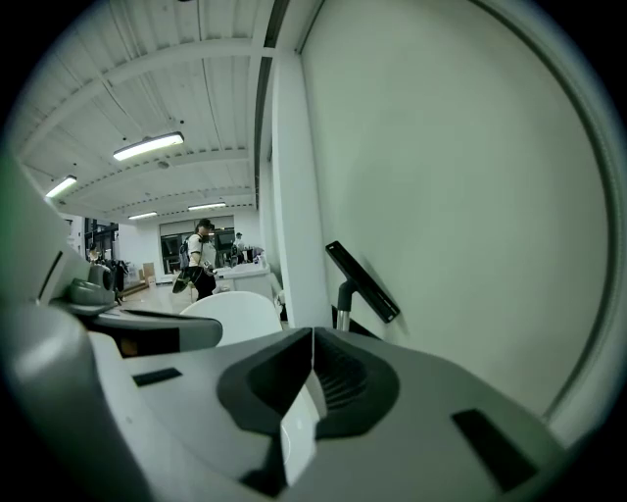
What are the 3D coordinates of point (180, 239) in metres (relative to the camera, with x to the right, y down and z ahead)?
(-5.136, -0.452, 4.553)

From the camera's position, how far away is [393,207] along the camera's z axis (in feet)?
1.01

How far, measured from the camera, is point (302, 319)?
687mm

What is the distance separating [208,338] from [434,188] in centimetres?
37.5

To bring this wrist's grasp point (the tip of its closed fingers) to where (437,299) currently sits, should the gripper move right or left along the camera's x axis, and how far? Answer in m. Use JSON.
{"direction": "right", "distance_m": 0.237}

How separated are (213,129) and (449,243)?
112.90 inches

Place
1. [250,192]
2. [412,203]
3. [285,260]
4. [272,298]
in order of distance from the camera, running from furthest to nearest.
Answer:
1. [250,192]
2. [272,298]
3. [285,260]
4. [412,203]

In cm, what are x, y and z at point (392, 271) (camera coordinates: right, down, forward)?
(18.8, 4.7, 33.0)

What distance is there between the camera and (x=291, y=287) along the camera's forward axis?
2.200ft

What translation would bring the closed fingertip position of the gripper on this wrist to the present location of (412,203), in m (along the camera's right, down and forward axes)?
(0.204, -0.149, 0.150)

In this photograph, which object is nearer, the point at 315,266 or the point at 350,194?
the point at 350,194

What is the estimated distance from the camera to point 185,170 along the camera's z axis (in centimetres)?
228.9

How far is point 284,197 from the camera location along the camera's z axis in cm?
65.5

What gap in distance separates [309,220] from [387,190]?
0.42 metres

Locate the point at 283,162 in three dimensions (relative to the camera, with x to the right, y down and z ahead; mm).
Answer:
(-149, -434, 648)

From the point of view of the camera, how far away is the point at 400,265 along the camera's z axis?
0.31 m

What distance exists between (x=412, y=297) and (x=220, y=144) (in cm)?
313.3

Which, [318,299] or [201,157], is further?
[201,157]

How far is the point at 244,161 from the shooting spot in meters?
2.37

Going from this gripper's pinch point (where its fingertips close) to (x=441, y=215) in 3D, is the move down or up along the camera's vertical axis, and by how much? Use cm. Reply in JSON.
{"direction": "up", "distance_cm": 11.6}

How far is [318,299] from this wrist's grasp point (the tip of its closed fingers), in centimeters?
63.0

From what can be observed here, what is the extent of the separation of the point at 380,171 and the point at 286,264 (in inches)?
20.61

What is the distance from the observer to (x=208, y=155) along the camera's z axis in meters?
2.04

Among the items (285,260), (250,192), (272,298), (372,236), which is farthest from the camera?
(250,192)

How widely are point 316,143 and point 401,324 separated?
798mm

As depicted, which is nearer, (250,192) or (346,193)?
(346,193)

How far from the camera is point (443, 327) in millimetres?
206
